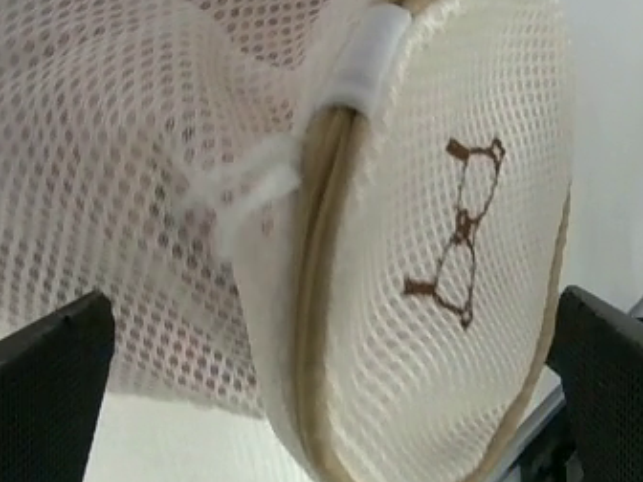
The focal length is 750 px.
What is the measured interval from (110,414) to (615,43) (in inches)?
16.63

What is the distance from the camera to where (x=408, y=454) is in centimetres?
20.0

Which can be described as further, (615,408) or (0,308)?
(0,308)

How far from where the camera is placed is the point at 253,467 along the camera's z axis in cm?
34.6

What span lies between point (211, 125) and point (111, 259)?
45 millimetres

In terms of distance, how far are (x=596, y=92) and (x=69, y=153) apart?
417 millimetres

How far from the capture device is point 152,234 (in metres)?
0.19

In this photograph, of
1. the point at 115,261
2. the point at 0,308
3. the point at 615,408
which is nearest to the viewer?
the point at 615,408

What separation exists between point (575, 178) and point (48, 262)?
1.320ft

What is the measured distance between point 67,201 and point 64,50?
0.04m

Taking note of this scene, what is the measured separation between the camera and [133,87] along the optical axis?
0.19m

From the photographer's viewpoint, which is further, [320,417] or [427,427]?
[427,427]

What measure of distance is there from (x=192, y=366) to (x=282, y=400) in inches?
1.51

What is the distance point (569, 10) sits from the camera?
0.47 meters

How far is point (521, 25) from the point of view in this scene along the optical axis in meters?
0.20

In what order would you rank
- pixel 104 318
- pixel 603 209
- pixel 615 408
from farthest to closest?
pixel 603 209
pixel 104 318
pixel 615 408

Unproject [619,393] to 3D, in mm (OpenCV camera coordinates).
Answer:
(46, 23, 115)

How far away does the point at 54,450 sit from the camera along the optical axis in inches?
4.77

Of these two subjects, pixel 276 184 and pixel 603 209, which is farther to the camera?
pixel 603 209

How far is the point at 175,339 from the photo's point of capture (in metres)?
0.20

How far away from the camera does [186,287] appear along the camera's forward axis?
18.8cm

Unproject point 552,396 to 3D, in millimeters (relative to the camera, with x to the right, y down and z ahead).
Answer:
(172, 116, 560)

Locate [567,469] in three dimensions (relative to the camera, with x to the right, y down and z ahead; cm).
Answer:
(18.2, 16.9, 55.7)
